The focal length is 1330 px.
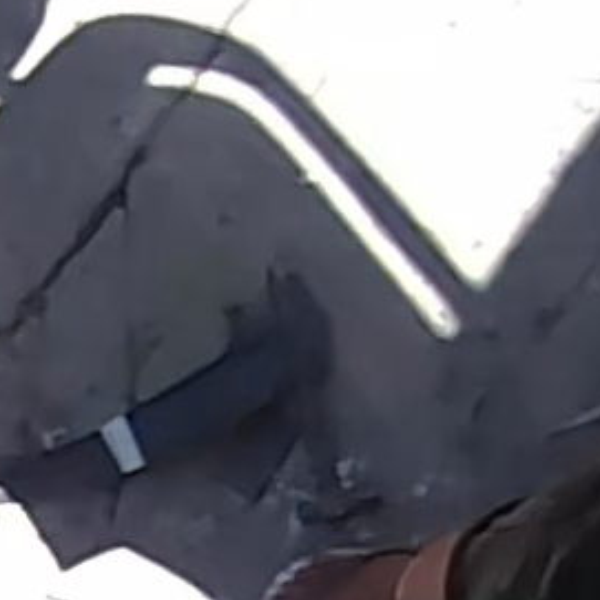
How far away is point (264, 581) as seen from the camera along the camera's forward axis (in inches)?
53.21

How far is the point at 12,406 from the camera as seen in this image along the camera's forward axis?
4.577ft

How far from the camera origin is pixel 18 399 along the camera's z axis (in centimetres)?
139.7

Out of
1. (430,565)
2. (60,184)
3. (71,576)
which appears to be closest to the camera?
(430,565)

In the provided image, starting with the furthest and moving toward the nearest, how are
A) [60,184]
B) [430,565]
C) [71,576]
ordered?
[60,184]
[71,576]
[430,565]

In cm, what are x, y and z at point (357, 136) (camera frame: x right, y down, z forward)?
(6.3, -18.4, 152.3)

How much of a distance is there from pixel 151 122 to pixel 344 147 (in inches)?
8.59

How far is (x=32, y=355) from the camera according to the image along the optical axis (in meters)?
1.42

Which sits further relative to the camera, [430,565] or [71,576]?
[71,576]

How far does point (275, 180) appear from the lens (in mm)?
1495

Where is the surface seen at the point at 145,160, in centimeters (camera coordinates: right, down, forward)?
(-17.4, -15.6, 149.5)

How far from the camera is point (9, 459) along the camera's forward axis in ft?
4.51

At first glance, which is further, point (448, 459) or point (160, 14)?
point (160, 14)

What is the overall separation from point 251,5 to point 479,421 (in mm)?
550

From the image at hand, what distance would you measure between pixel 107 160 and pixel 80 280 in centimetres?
14.2

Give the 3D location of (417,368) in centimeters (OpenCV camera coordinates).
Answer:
(12.4, 7.4, 143.1)

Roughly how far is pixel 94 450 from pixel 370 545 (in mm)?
304

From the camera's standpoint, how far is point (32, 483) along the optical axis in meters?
1.37

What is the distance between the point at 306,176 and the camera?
1.50 meters

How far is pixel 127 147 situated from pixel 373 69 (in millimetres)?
296

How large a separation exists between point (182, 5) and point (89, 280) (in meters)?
0.35

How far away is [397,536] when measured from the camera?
1360 millimetres

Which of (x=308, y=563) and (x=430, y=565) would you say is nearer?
(x=430, y=565)
